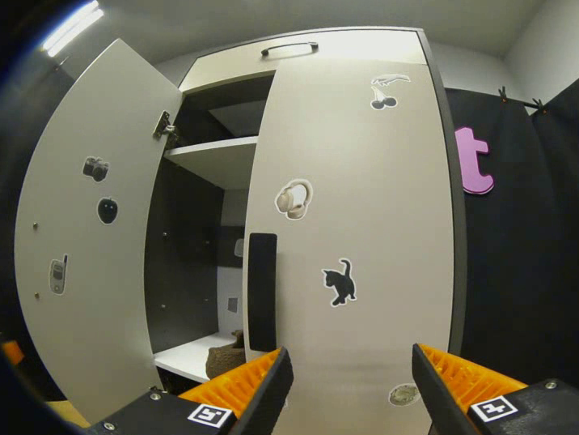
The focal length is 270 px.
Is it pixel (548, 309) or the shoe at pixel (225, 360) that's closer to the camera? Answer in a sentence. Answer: Of pixel (548, 309) and the shoe at pixel (225, 360), the camera is closer to the shoe at pixel (225, 360).
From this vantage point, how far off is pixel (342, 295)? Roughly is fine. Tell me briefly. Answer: The distance from the camera to pixel (342, 295) is 0.28 metres.
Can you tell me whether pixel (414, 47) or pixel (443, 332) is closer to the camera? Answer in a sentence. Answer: Of pixel (414, 47) and pixel (443, 332), the one in front from the camera's view is pixel (443, 332).
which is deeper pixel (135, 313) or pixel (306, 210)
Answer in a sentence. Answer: Of pixel (135, 313) and pixel (306, 210), the camera is farther from pixel (135, 313).
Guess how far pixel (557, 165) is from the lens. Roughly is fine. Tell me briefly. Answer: The camera sees pixel (557, 165) at a depth of 0.53 metres.
